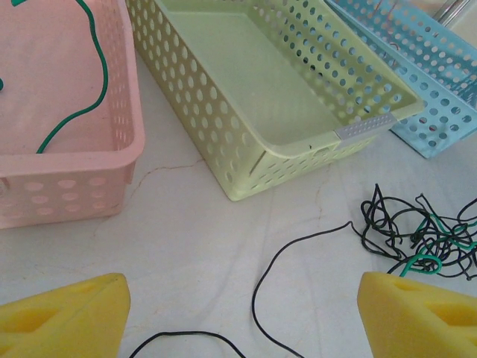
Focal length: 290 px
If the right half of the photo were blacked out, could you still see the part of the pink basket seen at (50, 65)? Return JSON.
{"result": "yes"}
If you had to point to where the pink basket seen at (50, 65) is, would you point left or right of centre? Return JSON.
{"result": "left"}
